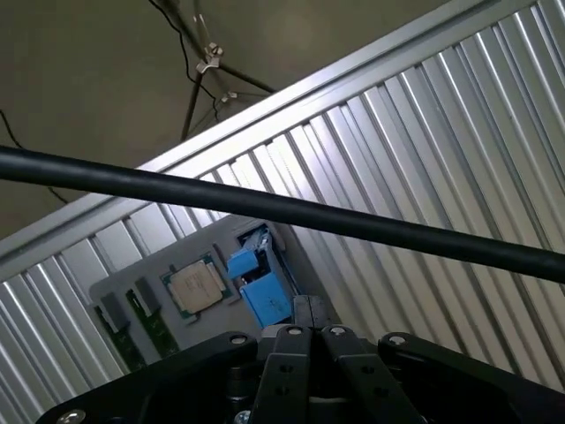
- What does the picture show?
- A black gripper points at a grey tray holding a processor chip, green circuit boards and a blue object on a ridged metal surface, with a long bar crossing the view.
- I want to know how far the spot at [262, 287] is from pixel [19, 74]. Round it.
- 144 cm
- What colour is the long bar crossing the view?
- Black.
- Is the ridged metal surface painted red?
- No, the ridged metal surface is silver.
- Judging from the image, how far is pixel [268, 283] from pixel [522, 298]? Round it.
- 31 cm
- whats closer to the camera pixel [522, 298] or pixel [19, 74]
- pixel [522, 298]
- Need depth of the spot at [262, 287] from the camera. Round it.
- 18 cm
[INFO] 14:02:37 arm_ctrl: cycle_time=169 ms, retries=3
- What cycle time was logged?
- The logged cycle time was 169 ms.
